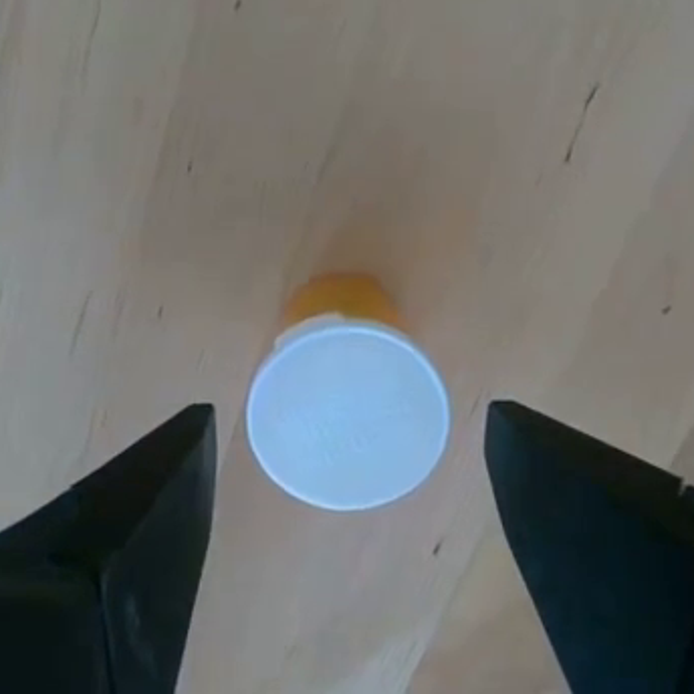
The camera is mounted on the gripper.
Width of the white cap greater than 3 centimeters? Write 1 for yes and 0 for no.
1
